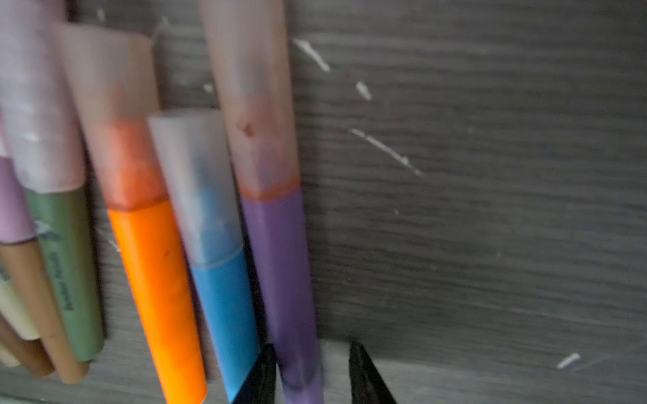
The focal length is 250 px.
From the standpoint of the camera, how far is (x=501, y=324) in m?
0.083

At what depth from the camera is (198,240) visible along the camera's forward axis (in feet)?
0.208

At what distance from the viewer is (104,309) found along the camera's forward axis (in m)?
0.098

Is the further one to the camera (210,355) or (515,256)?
(210,355)

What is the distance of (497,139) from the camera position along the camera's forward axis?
6.0 centimetres

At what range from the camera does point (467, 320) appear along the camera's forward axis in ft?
0.274

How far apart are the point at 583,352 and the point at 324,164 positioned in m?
0.106

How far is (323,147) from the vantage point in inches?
2.51

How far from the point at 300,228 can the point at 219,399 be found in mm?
111

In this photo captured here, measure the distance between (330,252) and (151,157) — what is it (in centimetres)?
5.3

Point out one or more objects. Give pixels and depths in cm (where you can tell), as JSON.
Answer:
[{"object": "translucent cap", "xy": [252, 82]}, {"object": "purple pen", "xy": [282, 277], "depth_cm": 6.6}, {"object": "blue pen", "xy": [224, 316], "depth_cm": 7.3}]

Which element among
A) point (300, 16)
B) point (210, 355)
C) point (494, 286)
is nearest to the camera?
point (300, 16)

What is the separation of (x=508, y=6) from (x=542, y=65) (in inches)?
0.52

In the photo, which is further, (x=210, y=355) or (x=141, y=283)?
(x=210, y=355)

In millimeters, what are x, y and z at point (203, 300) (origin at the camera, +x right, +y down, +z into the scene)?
(-35, 27, 72)

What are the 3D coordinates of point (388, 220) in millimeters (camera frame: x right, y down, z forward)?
(18, 5, 71)

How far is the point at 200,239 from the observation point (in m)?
0.063

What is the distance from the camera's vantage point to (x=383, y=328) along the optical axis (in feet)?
0.290
